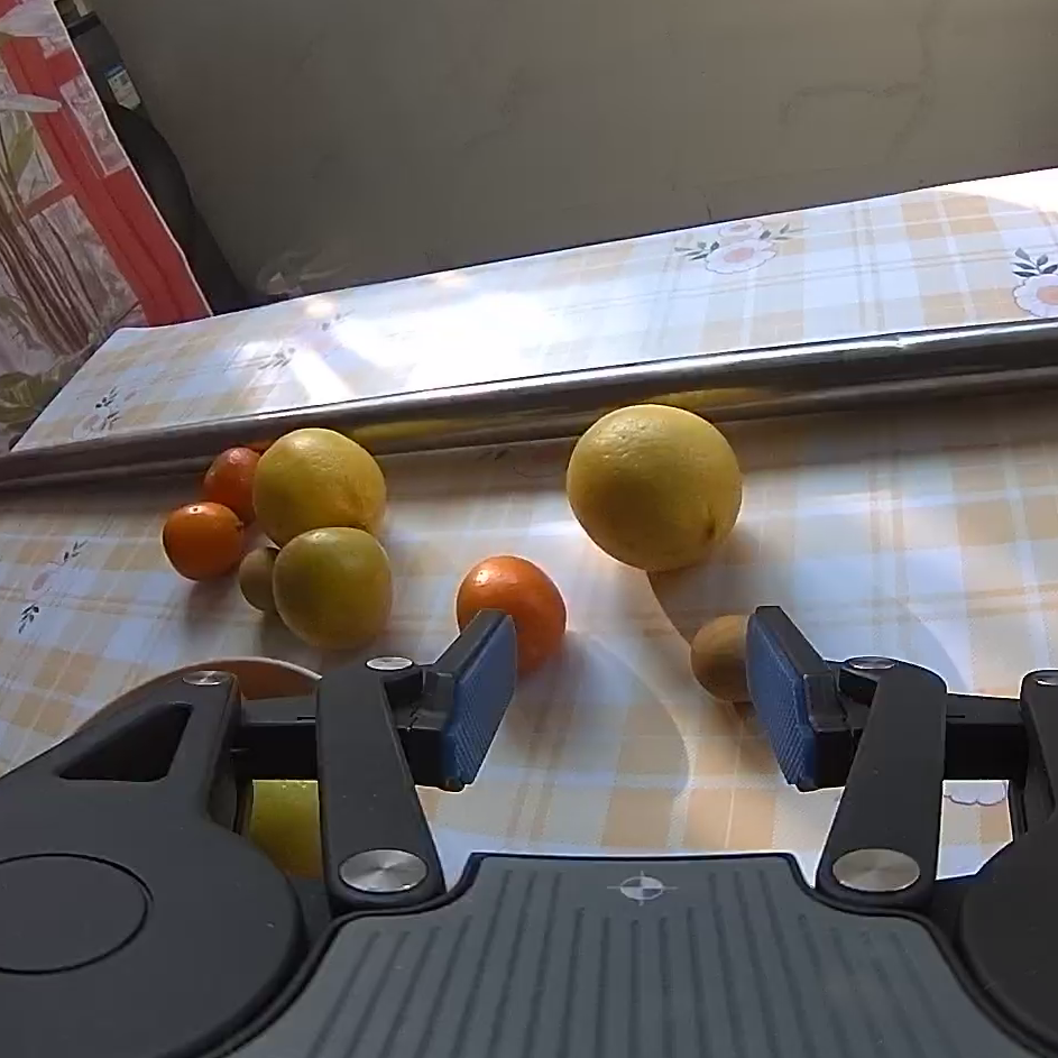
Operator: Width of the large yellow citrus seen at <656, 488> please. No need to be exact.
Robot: 6cm
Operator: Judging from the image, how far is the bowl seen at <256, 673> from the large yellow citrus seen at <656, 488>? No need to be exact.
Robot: 16cm
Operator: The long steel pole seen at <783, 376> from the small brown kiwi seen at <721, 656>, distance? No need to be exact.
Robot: 13cm
